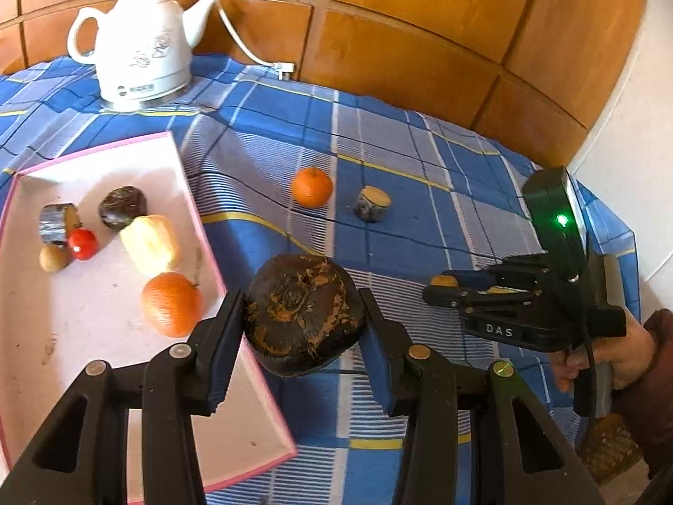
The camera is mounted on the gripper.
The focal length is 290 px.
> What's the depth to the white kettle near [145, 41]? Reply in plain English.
The camera sees the white kettle near [145, 41] at a depth of 29.0 cm.
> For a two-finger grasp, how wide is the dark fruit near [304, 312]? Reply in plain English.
The dark fruit near [304, 312] has a width of 4.2 cm.
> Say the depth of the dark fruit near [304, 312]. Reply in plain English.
From the lens, the dark fruit near [304, 312] is about 9.2 cm away.
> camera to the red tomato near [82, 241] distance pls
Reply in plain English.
Measured from the camera, the red tomato near [82, 241] is 18.0 cm away.
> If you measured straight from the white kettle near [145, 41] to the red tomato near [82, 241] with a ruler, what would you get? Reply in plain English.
The distance separating the white kettle near [145, 41] and the red tomato near [82, 241] is roughly 27.1 cm.
